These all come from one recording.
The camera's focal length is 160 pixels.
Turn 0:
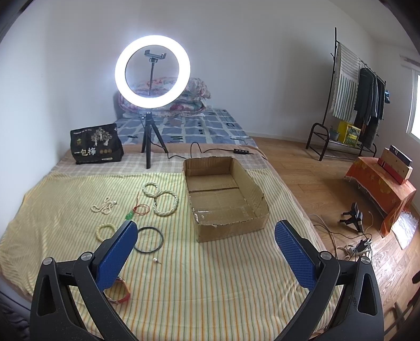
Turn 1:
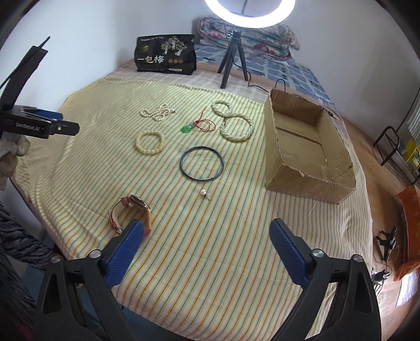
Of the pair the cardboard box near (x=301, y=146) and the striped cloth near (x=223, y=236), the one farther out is the cardboard box.
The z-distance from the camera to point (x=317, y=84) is 774 millimeters.
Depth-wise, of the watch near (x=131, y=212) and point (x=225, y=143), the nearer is the watch near (x=131, y=212).
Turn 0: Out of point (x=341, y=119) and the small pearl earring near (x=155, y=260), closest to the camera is the small pearl earring near (x=155, y=260).
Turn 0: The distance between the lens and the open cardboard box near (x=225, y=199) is 442 millimeters.
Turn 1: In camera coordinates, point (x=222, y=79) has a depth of 435 millimeters.
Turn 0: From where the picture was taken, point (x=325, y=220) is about 807 millimeters away.
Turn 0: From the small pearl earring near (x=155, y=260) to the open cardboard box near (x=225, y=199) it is 245 millimeters.
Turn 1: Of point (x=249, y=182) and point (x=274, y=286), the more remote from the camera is point (x=249, y=182).
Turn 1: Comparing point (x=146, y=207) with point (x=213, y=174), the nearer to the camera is point (x=146, y=207).
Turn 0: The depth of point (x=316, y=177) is 1245 millimeters.
